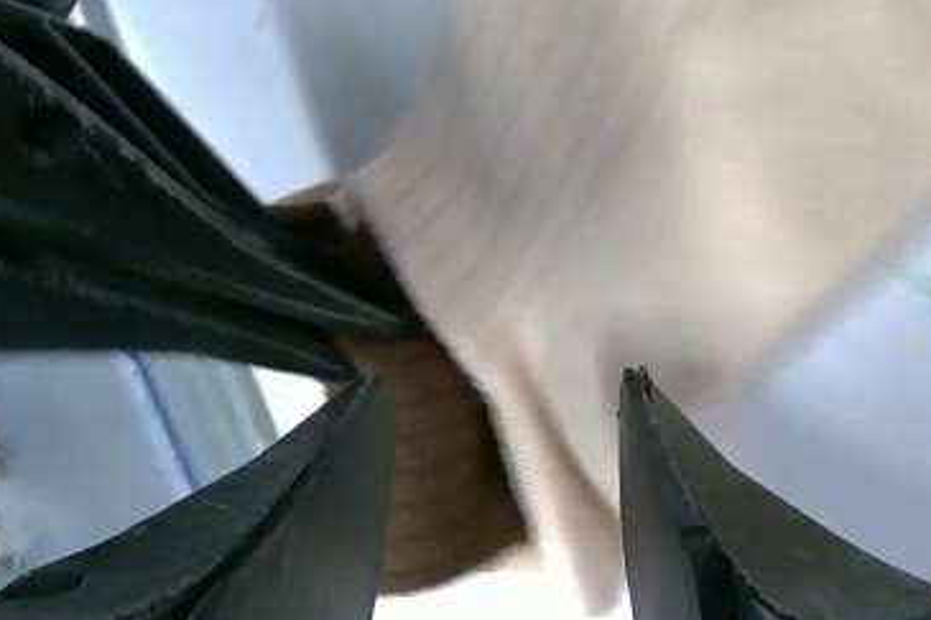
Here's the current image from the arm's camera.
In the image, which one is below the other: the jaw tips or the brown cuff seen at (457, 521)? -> the brown cuff seen at (457, 521)
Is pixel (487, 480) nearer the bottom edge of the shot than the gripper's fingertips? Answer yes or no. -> yes
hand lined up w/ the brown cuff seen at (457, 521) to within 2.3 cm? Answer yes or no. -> no
